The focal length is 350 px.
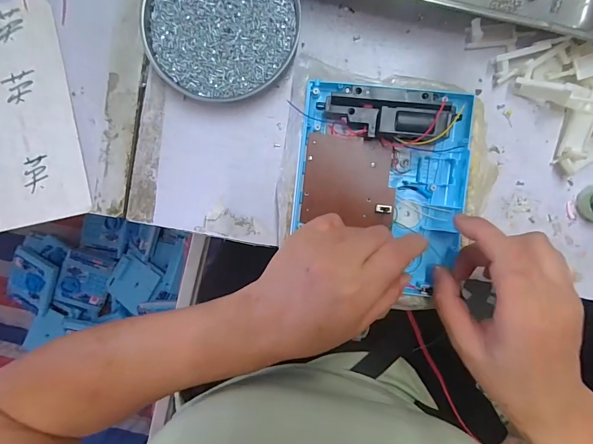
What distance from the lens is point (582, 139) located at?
0.286m

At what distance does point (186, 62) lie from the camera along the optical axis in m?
0.309

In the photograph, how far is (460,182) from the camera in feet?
0.898

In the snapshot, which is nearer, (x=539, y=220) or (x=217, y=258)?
(x=539, y=220)

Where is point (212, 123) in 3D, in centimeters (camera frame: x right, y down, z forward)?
(-7.8, -9.2, 32.7)

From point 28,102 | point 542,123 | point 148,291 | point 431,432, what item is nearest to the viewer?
point 431,432

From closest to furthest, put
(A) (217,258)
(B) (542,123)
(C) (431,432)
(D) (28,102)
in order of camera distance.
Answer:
(C) (431,432)
(B) (542,123)
(D) (28,102)
(A) (217,258)

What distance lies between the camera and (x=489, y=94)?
0.994 ft

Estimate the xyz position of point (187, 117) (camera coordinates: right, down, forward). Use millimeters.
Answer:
(-102, -99, 329)

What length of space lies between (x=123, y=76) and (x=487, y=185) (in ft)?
1.100

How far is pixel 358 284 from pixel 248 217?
148 millimetres

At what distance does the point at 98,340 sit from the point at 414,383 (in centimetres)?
29.8

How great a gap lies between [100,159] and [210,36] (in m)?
0.153

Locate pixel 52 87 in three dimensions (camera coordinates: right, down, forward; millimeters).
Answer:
(-229, -127, 333)

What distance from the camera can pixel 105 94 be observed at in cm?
33.0

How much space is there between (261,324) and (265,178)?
140 mm

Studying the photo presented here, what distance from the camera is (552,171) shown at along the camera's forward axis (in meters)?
0.301

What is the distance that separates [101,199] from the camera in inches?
13.27

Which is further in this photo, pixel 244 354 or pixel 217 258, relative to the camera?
pixel 217 258

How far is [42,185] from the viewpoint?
0.343 meters

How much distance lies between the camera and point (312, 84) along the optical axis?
27.5 centimetres

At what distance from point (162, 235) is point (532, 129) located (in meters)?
0.887

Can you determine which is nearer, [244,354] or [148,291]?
[244,354]
